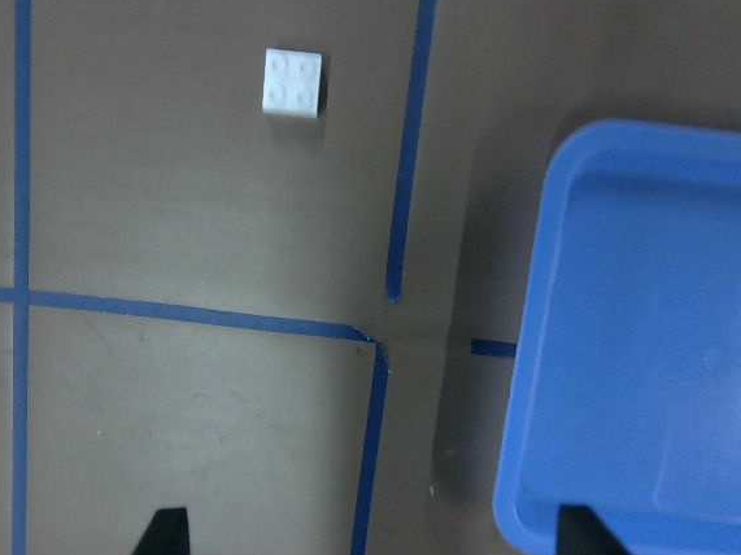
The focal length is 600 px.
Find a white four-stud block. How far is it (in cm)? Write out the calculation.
Pixel: (292, 73)
Edge pixels: (289, 114), (294, 51)
Size in pixels = √((294 - 289)² + (114 - 51)²) = 63 px
True size ≈ 3.7 cm
Depth = focal length × true size / size in pixels = 600 × 3.7 / 63 = 35.2 cm
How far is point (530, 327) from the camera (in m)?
0.356
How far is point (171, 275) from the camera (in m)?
0.386
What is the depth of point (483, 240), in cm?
37.7
